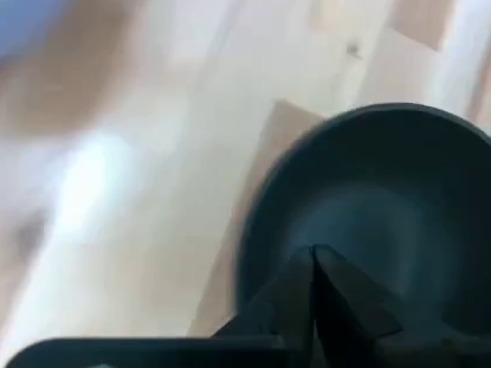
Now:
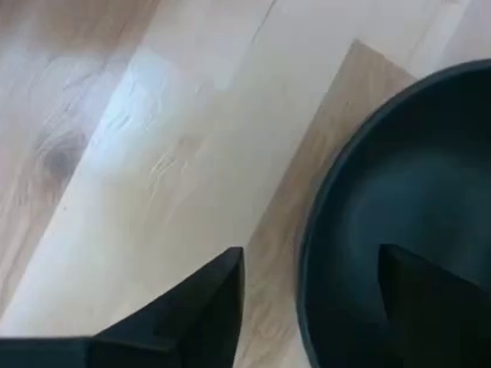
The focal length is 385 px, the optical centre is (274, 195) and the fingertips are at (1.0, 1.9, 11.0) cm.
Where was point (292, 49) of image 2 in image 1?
[224, 113]
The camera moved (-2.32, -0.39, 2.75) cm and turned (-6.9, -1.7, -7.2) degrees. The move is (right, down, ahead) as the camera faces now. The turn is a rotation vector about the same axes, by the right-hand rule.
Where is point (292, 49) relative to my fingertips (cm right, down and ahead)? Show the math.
Match in image 1: (224, 113)
Lens distortion: small
Corrected for the turn = (224, 113) rotated by (6.9, 1.7, 7.2) degrees = (248, 58)
Shift in x = 248 − 292 = -44 px
Pixels from centre = 248 − 274 = -26 px
Depth = (focal length × move right − pixels from centre × move ahead) ÷ shift = (385 × (-2.32) − (-26) × 2.75) ÷ (-44) = (-893.2 − (-71.5)) ÷ (-44) = -821.7 ÷ (-44) = 18.7 cm
Right of the camera = (x − centre x) × depth ÷ focal length = (292 − 274) × 18.7 ÷ 385 = 0.9 cm
Down from the camera = (y − centre y) × depth ÷ focal length = (49 − 195) × 18.7 ÷ 385 = -7.1 cm
Offset = (right, down, depth) − fingertips = (0.9, -7.1, 18.7) − (1.0, 1.9, 11.0) = (-0.1, -9.0, 7.7) cm
Between the fingers? no
